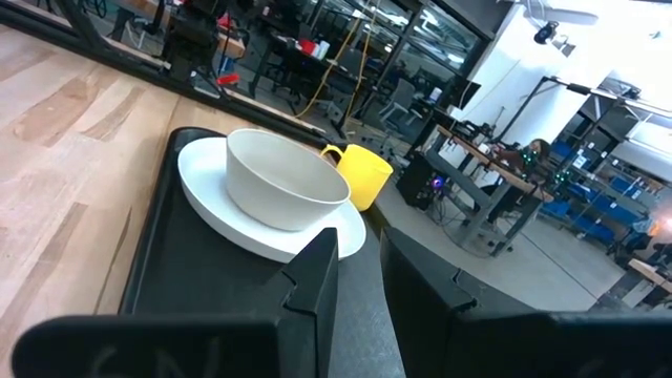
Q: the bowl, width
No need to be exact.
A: Just about 13 centimeters.
